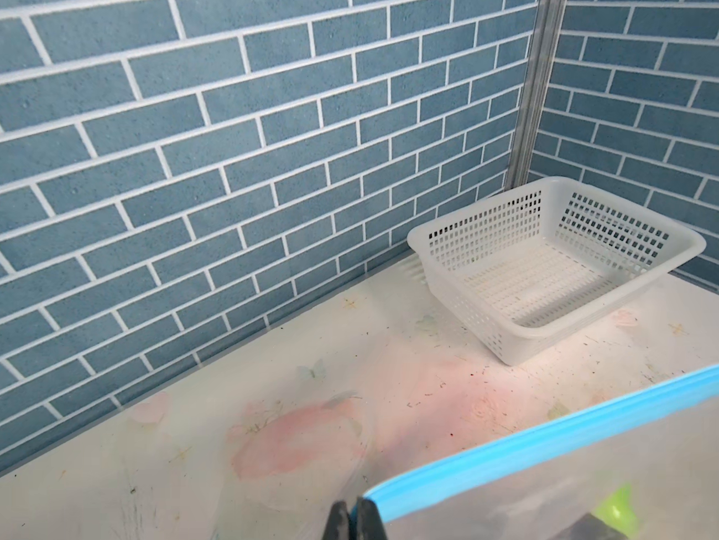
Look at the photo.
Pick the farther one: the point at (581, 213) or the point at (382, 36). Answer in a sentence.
Between the point at (581, 213) and the point at (382, 36), the object deeper in the scene is the point at (581, 213).
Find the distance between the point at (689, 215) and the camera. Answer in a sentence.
The camera is separated from the point at (689, 215) by 0.667 m.
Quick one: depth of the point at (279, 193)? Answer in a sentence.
In camera coordinates, the point at (279, 193) has a depth of 0.550 m.
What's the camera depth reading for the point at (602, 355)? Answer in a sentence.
The z-distance from the camera to the point at (602, 355) is 0.525 m.
